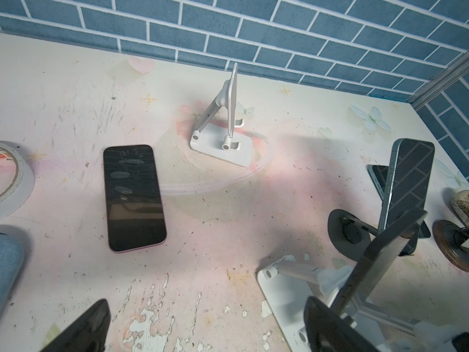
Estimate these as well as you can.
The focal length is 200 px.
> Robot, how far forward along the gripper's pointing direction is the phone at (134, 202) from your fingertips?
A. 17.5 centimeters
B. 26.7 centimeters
A
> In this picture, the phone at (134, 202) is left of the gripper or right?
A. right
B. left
B
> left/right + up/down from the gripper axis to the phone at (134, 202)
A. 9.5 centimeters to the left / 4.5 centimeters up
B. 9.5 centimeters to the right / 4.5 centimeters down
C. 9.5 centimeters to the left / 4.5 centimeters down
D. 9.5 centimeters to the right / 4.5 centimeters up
C
